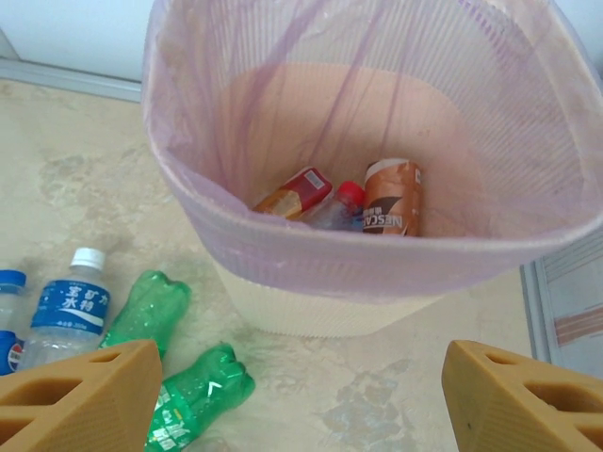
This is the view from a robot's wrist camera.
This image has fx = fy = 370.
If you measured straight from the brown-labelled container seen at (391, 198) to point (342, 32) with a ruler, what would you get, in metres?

Just about 0.163 m.

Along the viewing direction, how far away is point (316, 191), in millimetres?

About 440 mm from the camera.

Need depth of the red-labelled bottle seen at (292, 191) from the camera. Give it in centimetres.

The camera is 43.8 cm from the red-labelled bottle seen at (292, 191).

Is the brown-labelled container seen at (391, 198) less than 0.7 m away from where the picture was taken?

Yes.

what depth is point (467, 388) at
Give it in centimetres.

It's roughly 8.2 cm from the lens.

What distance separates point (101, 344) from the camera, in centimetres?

Somewhere near 35.8 cm.

